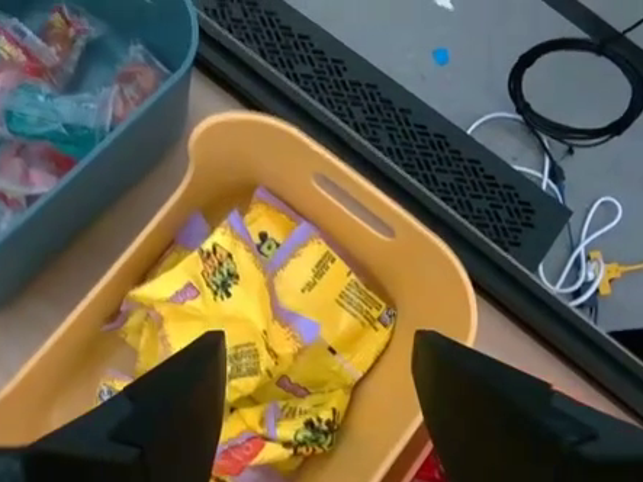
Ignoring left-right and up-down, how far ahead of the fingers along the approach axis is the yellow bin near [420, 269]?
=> Roughly 95 mm
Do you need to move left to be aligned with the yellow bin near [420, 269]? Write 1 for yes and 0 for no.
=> 0
